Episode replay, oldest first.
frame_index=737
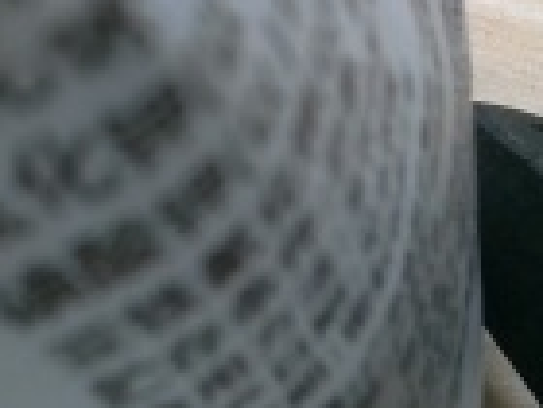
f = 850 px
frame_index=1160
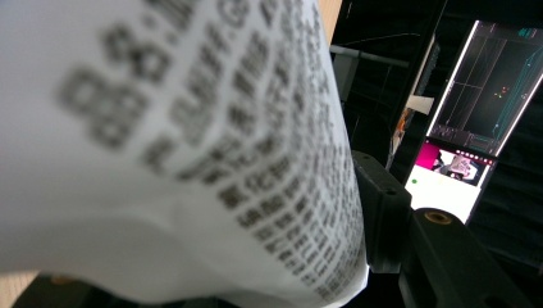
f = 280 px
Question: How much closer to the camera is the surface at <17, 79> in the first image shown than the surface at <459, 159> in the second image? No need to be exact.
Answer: 127 cm.

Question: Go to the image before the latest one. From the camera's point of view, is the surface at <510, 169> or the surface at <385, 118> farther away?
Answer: The surface at <510, 169>.

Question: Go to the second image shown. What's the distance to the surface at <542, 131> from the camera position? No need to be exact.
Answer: Approximately 141 cm.

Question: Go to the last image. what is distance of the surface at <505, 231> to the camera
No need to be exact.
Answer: Approximately 156 cm.

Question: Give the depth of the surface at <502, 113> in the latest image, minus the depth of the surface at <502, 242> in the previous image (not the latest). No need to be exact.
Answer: 113 cm.

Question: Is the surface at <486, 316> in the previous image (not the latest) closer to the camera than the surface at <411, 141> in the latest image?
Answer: Yep.

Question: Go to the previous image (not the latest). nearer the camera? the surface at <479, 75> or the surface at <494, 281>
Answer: The surface at <494, 281>.

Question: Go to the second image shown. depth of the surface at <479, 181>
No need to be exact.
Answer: Approximately 129 cm.

